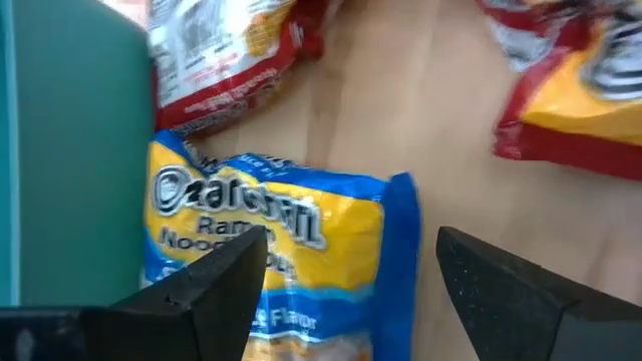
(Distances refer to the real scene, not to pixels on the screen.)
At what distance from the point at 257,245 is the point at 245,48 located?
0.243ft

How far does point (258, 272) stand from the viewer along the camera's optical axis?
94 millimetres

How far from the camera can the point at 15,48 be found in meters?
0.121

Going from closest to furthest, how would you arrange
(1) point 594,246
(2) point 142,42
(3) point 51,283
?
(1) point 594,246 → (3) point 51,283 → (2) point 142,42

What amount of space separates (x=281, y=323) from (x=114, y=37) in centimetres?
15.8

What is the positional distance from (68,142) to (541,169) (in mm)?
189

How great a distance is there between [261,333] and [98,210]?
0.097 metres

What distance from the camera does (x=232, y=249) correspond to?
0.085 metres

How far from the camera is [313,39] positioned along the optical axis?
0.140 meters

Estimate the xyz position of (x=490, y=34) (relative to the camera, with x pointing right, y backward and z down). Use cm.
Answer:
(6.3, -12.3, -5.7)

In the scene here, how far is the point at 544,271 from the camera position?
0.073 metres

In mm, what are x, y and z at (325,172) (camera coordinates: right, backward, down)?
(1, -119, -4)

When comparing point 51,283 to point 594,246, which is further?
point 51,283

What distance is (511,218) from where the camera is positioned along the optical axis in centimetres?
12.0

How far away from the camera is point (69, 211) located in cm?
13.7

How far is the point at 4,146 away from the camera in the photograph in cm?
11.9

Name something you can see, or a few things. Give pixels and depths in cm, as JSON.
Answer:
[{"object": "blue-and-yellow noodle packet", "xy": [300, 217], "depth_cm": 11.2}]

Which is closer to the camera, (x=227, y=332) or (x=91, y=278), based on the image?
(x=227, y=332)
